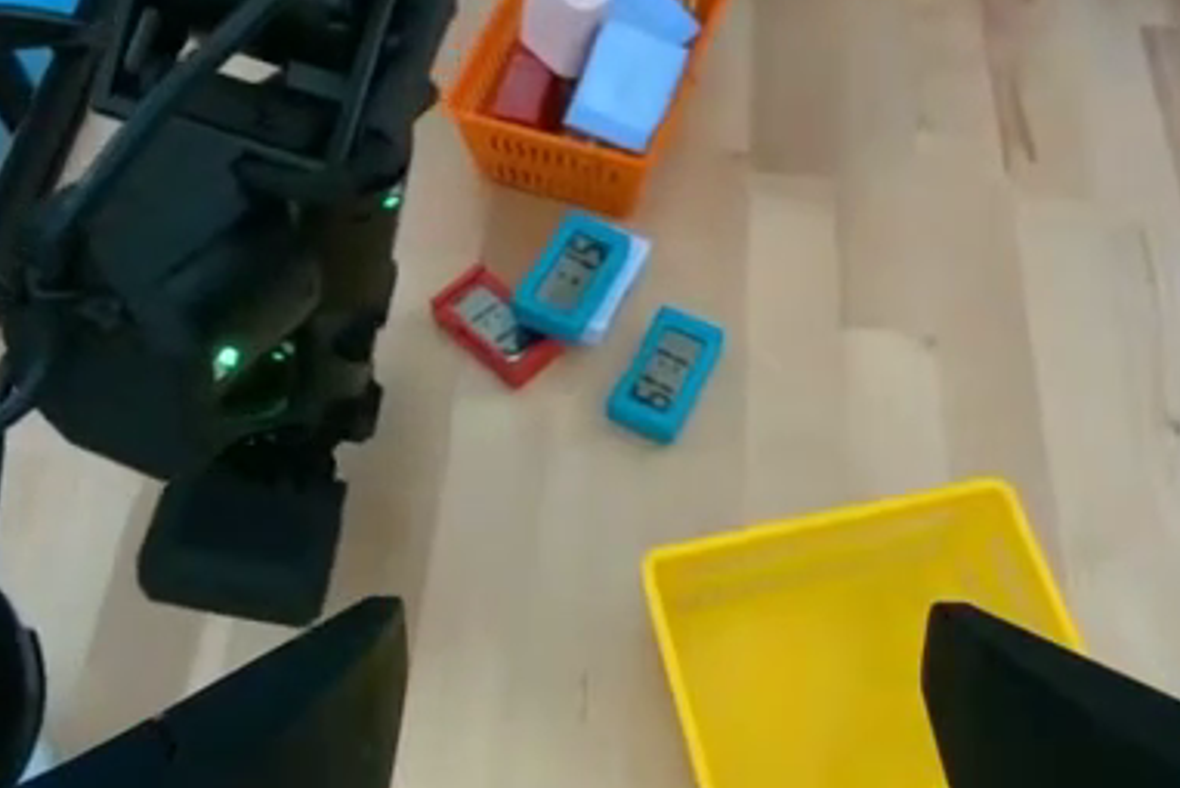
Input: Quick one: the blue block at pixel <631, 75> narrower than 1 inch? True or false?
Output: false
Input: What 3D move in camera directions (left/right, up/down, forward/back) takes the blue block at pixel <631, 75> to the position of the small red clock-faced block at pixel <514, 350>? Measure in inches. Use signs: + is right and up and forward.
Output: [-2.2, -5.3, -0.1]
